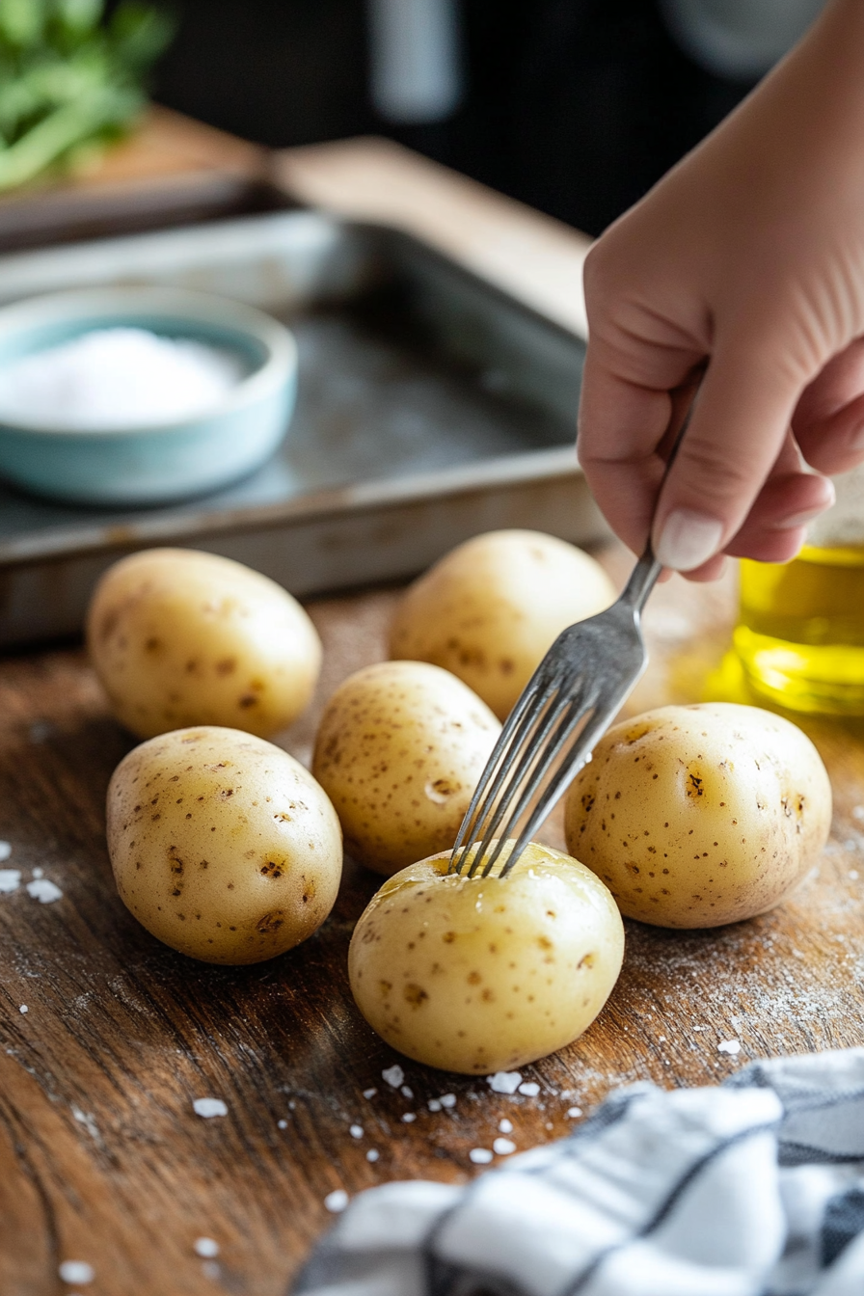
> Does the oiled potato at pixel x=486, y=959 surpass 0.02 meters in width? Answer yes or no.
Yes.
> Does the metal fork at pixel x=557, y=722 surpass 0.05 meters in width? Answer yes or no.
No.
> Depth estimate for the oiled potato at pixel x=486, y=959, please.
0.471 meters.
